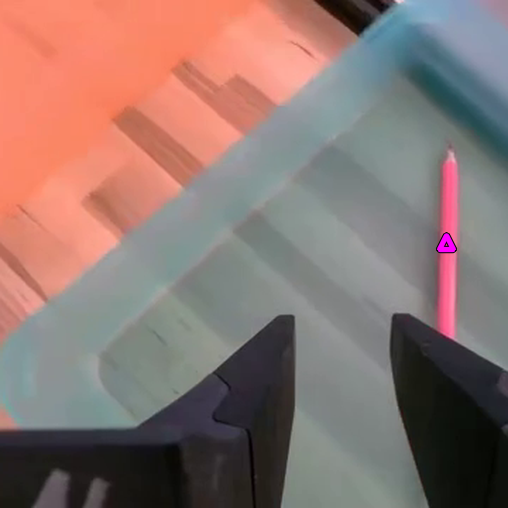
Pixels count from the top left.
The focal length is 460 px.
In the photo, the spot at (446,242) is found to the right of the gripper.
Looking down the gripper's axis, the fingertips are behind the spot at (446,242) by 5.6 inches.
